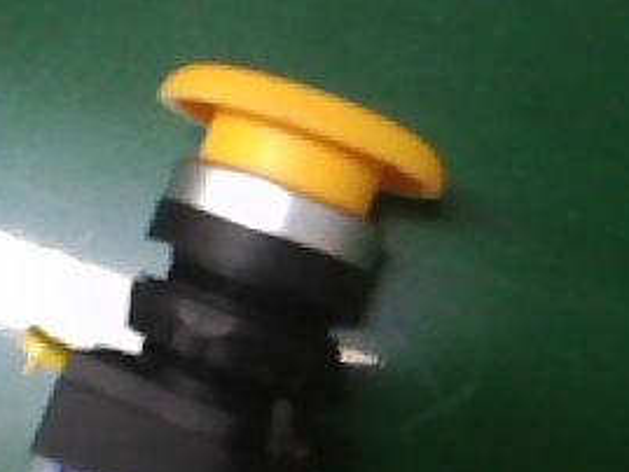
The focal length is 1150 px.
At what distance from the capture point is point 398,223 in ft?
0.555

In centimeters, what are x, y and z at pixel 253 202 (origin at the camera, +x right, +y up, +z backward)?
(-0.7, 0.4, -14.0)

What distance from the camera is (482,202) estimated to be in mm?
169

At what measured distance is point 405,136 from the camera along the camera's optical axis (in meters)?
0.143

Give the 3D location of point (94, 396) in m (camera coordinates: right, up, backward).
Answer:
(-0.026, -0.019, -0.134)

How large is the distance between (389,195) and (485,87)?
0.021m

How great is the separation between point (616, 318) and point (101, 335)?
7.3 centimetres

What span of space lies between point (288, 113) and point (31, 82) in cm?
5.4

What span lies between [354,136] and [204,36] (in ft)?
0.146

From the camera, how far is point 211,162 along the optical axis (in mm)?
144

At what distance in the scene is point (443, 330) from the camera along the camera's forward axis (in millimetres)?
167

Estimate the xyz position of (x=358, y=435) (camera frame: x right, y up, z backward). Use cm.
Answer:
(0.6, -2.8, -16.5)

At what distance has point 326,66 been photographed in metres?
0.173

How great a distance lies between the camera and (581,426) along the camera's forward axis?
0.164 m

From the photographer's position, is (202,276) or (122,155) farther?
(122,155)

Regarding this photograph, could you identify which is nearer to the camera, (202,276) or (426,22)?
(202,276)

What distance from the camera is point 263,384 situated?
13.9cm

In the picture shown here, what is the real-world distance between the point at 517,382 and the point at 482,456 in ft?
0.038

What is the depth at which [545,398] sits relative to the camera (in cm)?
16.5

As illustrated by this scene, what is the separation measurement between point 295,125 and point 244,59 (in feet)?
0.123
